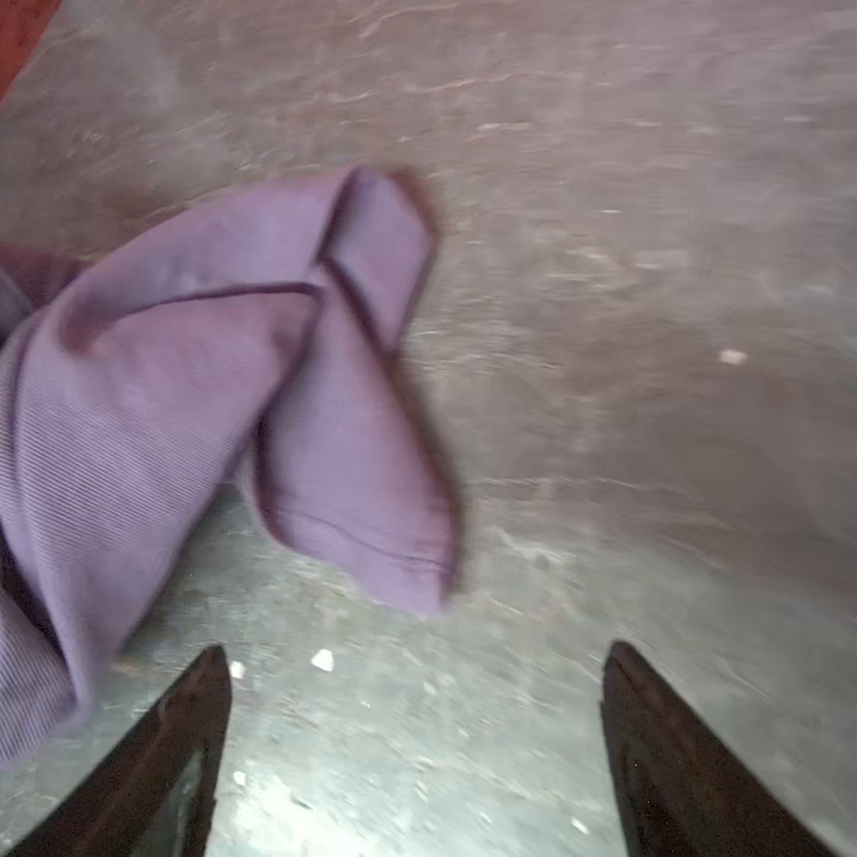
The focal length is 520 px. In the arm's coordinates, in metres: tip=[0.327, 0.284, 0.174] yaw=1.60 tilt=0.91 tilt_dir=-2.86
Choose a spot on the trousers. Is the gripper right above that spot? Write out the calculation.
Trousers: at (358, 496)
Spot straight below the gripper: (512, 643)
Offset right in the image ≈ -0.066 m
Offset up in the image ≈ 0.063 m
Image right, in the arm's axes = (cos(yaw), sin(yaw)) = (cos(1.60), sin(1.60)) = (-0.029, 1.000)
Image up, in the arm's axes = (-sin(yaw), cos(yaw)) = (-1.000, -0.029)
Move = offset right × image right + offset up × image up = -0.066 × (-0.029, 1.000) + 0.063 × (-1.000, -0.029) = (-0.061, -0.068) m
Target = tip + move = (0.327, 0.284) + (-0.061, -0.068) = (0.266, 0.216) m
Distance to move = √((-0.061)² + (-0.068)²) = 0.091 m
Lined up (within 0.02 m)? 0.091 ≥ 0.02, so no
